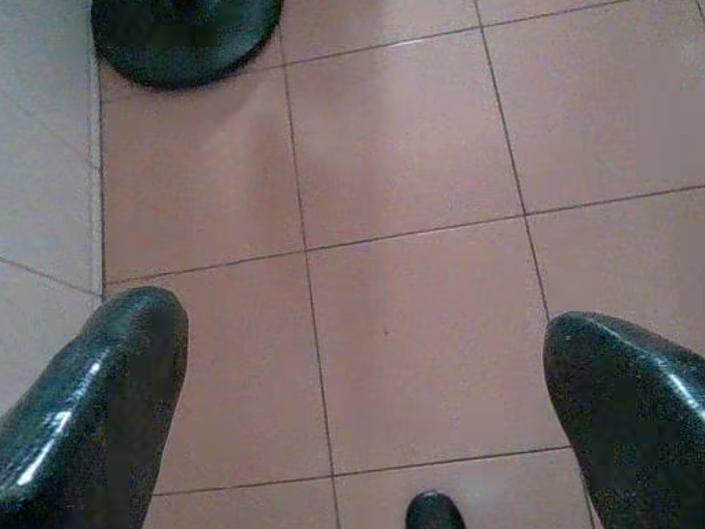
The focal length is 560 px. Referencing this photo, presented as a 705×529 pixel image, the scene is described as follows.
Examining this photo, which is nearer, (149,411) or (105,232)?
(149,411)

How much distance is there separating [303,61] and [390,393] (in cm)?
50.3

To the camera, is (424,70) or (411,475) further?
(424,70)

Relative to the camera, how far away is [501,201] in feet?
2.449

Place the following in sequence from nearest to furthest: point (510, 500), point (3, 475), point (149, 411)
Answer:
point (3, 475), point (149, 411), point (510, 500)

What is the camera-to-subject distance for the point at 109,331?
0.242 ft

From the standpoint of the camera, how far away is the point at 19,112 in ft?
1.988

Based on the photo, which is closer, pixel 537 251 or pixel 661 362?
pixel 661 362

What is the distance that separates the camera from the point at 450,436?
2.194 feet

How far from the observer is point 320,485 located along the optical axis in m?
0.668

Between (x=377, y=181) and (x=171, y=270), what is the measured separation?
0.315 meters

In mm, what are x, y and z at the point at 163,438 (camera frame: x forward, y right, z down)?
(86, -30, 28)

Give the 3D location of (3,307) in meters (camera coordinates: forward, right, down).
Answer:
(0.520, -0.337, 0.042)

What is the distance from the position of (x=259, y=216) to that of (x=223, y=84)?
0.735 feet

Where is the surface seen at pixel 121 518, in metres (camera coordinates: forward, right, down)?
(0.068, -0.029, 0.032)

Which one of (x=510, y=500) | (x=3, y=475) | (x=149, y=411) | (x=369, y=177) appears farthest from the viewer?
(x=369, y=177)

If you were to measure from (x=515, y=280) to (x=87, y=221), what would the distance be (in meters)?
0.563

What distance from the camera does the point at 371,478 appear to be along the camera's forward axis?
664mm

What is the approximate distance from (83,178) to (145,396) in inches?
29.42

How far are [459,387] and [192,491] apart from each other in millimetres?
358

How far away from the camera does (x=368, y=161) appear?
785mm

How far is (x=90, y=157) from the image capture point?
75.5 centimetres

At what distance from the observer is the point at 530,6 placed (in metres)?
0.822
